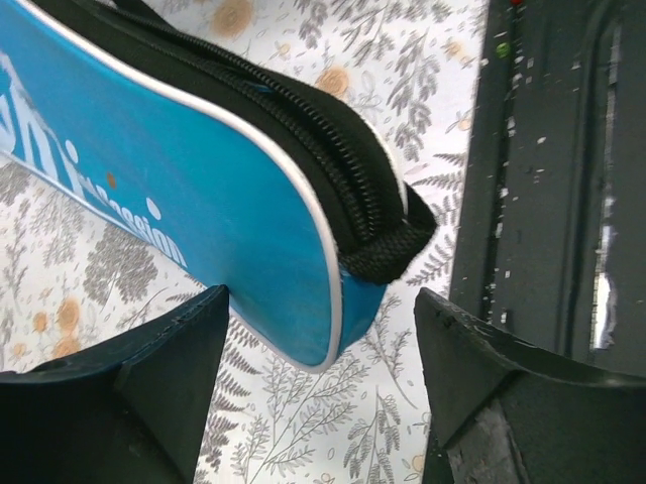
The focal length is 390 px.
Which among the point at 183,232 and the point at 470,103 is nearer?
the point at 183,232

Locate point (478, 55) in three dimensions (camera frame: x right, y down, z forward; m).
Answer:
(0.115, -0.142, 0.291)

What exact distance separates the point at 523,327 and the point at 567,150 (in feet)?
0.395

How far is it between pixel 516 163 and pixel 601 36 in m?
0.102

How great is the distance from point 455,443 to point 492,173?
21.6 centimetres

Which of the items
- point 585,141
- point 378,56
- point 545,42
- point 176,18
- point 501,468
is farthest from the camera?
point 176,18

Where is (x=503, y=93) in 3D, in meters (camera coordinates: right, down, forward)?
(0.128, -0.110, 0.280)

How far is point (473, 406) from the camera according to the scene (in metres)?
0.088

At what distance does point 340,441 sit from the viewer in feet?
0.897

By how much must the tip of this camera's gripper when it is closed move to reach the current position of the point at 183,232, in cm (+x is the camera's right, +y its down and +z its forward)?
(-5.3, -2.4, 0.4)

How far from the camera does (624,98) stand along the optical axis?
0.251 m

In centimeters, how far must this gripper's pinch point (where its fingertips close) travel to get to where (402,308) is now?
14.1

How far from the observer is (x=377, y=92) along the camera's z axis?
0.314 m

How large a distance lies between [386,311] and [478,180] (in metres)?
0.112

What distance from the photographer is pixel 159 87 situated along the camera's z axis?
10.9 cm

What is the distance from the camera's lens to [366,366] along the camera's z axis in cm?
27.7

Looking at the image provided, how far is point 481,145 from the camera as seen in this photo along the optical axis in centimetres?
27.8

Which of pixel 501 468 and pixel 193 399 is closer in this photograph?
pixel 501 468

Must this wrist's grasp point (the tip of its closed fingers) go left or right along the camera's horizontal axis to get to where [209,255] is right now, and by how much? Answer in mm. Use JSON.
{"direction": "left", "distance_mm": 42}

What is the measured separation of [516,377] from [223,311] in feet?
0.326

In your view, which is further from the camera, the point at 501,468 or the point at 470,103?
the point at 470,103

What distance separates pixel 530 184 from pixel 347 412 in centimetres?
20.1

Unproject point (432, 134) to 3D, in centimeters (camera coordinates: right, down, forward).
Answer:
(8.0, -8.3, 29.2)

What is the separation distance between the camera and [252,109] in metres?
0.100

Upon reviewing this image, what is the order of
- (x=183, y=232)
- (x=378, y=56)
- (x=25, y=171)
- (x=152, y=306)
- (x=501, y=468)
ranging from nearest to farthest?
(x=501, y=468) → (x=183, y=232) → (x=378, y=56) → (x=152, y=306) → (x=25, y=171)

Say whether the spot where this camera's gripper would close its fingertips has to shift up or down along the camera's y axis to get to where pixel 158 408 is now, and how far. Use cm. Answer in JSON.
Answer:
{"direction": "down", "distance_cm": 1.7}

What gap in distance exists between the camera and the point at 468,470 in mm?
92
